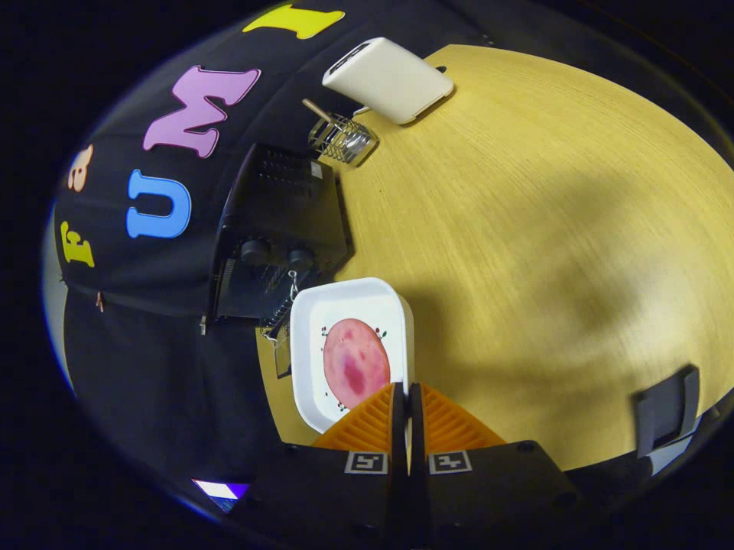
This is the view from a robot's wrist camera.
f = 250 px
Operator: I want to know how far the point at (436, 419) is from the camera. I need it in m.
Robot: 0.094 metres
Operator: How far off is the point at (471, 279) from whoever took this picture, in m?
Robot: 0.216 metres
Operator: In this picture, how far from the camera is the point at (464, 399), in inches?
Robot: 8.0 inches
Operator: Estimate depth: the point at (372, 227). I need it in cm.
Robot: 34.7 centimetres
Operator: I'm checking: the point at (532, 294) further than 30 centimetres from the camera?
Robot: No
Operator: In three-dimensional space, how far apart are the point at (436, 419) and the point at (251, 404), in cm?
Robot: 105.2 centimetres
